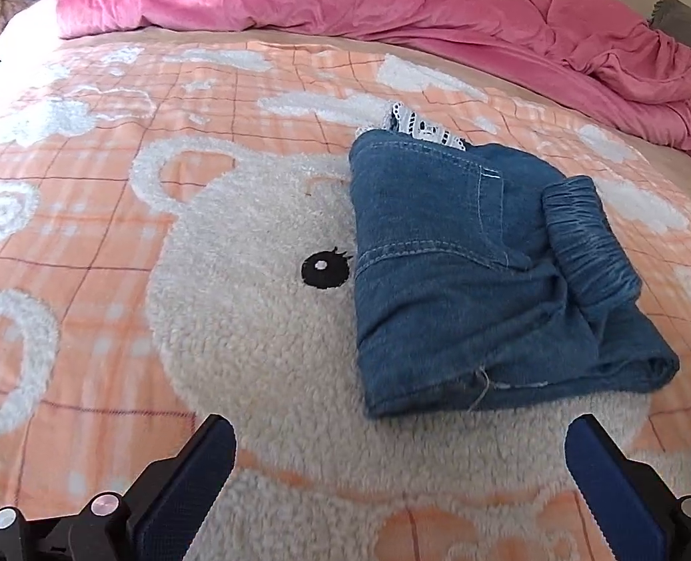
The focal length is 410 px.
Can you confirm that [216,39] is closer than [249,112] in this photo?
No

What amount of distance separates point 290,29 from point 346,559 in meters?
0.798

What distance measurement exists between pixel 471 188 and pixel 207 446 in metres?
0.187

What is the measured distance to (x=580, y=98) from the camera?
2.146ft

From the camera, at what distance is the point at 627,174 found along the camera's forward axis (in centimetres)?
43.7

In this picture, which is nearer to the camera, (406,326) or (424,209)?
(406,326)

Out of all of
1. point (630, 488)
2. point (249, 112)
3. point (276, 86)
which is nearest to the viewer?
point (630, 488)

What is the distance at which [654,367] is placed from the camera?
18.0 centimetres

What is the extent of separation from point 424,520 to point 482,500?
2.6 cm

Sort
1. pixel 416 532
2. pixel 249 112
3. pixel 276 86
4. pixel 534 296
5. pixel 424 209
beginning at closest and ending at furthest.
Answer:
pixel 416 532, pixel 534 296, pixel 424 209, pixel 249 112, pixel 276 86

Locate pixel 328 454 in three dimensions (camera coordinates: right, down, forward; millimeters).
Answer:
(-8, 64, 143)

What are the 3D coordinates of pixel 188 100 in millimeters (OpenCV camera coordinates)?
(-156, -175, 354)

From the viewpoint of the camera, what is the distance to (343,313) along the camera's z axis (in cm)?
19.8

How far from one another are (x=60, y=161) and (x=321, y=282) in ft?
0.782

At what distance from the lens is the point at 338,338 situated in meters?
0.185

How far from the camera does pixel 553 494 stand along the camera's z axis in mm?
138

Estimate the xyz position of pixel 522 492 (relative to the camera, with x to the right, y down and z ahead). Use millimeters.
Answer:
(70, 85, 138)

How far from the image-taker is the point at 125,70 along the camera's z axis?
41.0cm

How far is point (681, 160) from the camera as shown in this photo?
0.681 m

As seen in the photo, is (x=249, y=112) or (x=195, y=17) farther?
(x=195, y=17)

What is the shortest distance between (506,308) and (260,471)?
10.9 centimetres

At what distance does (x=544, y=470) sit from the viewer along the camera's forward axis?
14.7 centimetres

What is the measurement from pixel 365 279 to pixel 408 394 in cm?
5.2
